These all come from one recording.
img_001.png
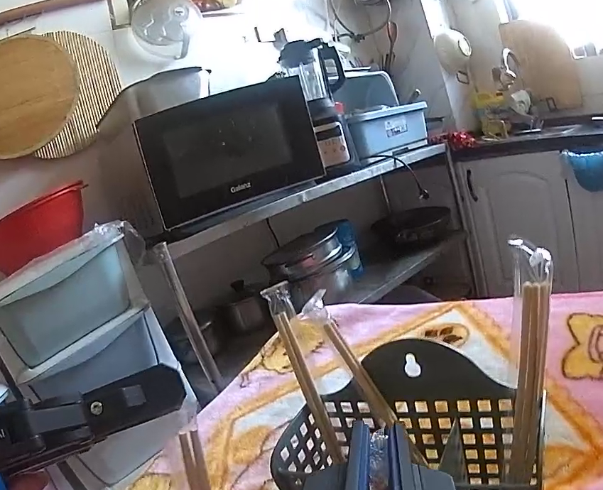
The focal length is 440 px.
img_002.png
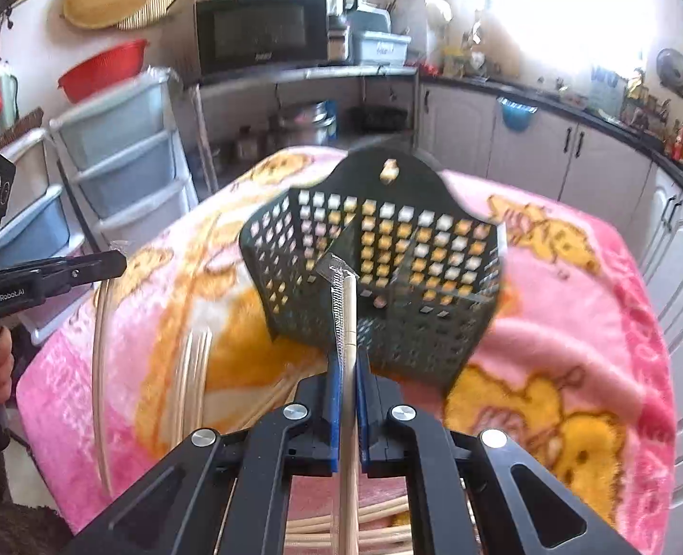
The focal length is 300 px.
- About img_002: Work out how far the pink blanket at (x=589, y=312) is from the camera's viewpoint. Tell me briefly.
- Close to 10.2 inches.
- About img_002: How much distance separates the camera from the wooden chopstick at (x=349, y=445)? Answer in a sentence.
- The wooden chopstick at (x=349, y=445) sits about 3.6 inches away.
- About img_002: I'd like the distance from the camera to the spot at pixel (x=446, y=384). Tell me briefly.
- Close to 8.4 inches.
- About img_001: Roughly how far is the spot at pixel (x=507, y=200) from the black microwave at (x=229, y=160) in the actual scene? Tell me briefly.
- About 41.8 inches apart.
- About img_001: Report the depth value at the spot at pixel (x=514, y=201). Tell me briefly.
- About 57.8 inches.
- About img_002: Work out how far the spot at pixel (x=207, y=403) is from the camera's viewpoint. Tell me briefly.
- About 8.6 inches from the camera.
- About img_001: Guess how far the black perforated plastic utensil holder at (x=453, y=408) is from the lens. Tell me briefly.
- 10.3 inches, roughly.
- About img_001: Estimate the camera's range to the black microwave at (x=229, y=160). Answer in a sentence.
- I'd estimate 37.4 inches.
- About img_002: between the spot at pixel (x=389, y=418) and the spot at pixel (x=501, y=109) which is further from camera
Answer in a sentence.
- It's the spot at pixel (x=501, y=109).
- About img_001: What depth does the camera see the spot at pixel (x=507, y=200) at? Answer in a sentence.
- Its depth is about 58.7 inches.
